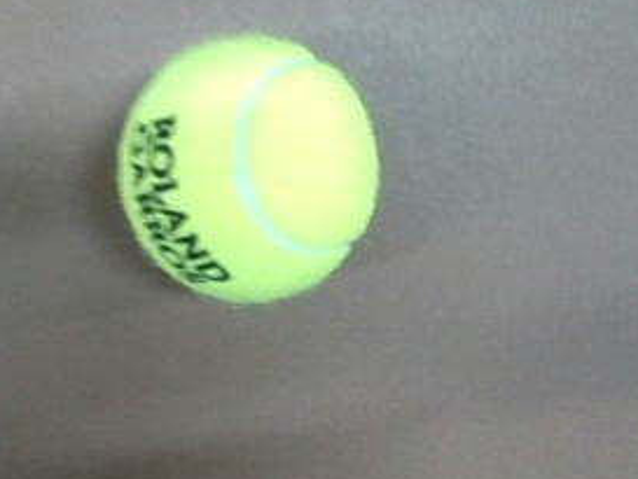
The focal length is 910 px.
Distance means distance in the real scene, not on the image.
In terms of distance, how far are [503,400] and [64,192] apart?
5.94 inches

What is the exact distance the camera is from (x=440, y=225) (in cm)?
28.2

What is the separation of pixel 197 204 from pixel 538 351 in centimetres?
13.1

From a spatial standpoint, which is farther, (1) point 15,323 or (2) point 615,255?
(2) point 615,255

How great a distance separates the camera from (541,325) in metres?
0.29

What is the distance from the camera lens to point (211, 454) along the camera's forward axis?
27.9cm

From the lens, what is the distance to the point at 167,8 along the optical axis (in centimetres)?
26.5

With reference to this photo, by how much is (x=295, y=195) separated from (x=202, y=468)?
4.27 inches

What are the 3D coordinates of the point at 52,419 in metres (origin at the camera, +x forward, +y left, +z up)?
(0.271, 0.083, -0.056)

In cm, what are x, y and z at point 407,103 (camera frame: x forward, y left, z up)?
(27.7, -2.5, 3.9)

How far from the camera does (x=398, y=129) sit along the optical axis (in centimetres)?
27.7

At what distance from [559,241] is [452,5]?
0.08 m

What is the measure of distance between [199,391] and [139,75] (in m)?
0.10

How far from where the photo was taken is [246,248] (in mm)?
217

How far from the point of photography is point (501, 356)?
28.9cm

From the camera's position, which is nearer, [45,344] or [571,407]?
[45,344]

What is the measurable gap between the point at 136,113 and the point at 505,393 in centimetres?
14.7

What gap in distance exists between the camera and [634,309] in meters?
0.29

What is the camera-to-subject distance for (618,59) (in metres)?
0.28

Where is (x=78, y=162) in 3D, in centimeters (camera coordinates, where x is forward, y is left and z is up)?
(26.5, 7.1, 2.3)

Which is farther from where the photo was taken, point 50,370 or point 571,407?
point 571,407
